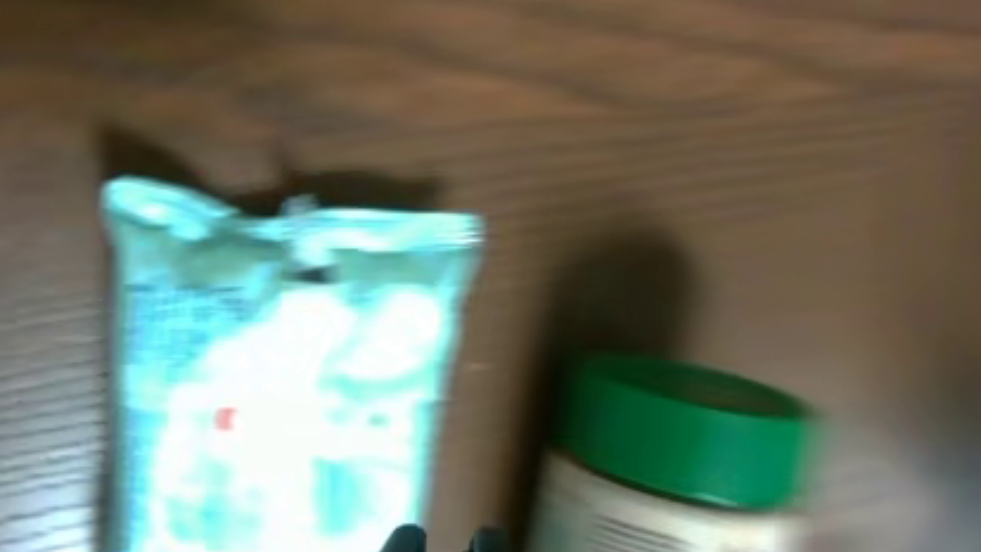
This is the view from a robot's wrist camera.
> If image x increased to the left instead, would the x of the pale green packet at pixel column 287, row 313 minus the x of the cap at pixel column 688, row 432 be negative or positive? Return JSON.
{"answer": "positive"}
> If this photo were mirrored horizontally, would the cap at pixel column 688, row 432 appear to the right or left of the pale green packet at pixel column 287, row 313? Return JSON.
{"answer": "left"}
